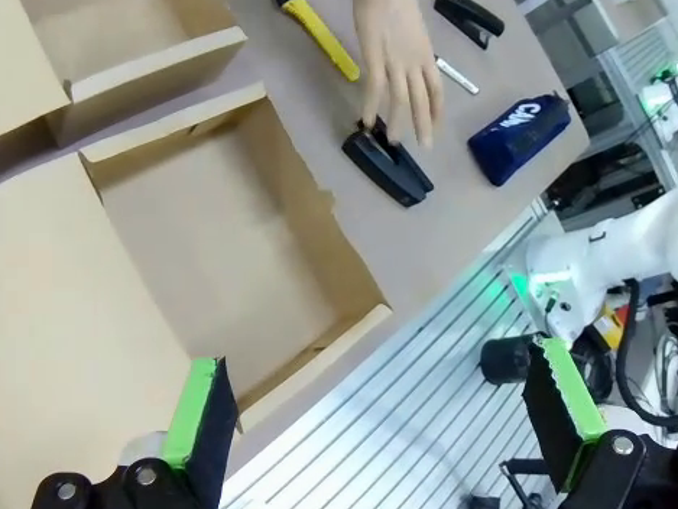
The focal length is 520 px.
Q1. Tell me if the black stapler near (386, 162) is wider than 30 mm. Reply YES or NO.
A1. YES

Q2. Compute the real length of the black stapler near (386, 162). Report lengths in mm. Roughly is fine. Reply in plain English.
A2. It comes to about 115 mm.

